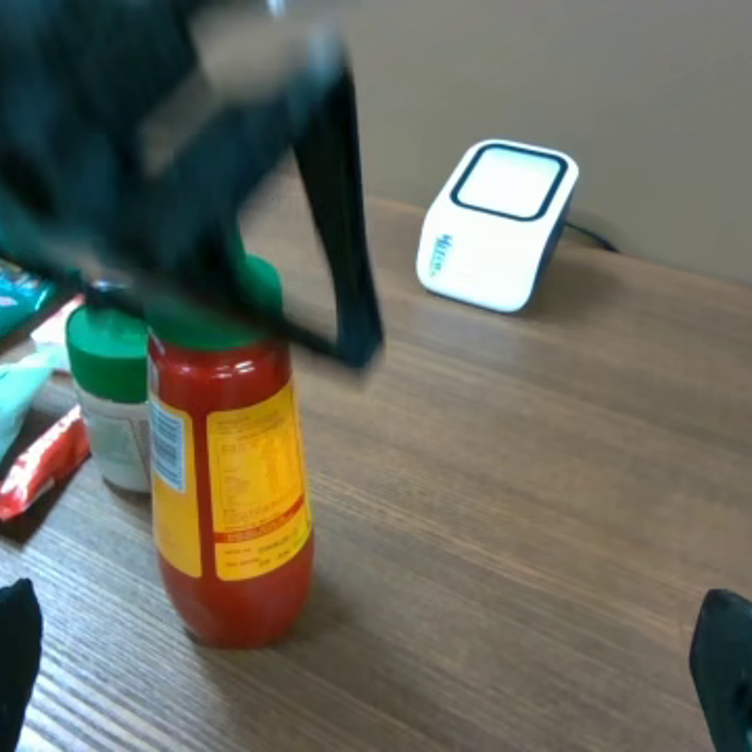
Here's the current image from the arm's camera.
[request] In the camera image, is it false that the green cap at (107, 335) isn't on the bottle at (232, 514)'s left?
[reply] yes
[request] Picture this frame reflected across its horizontal center line. On which side of the bottle at (232, 514), right or left, does the green cap at (107, 335) land?
[reply] left
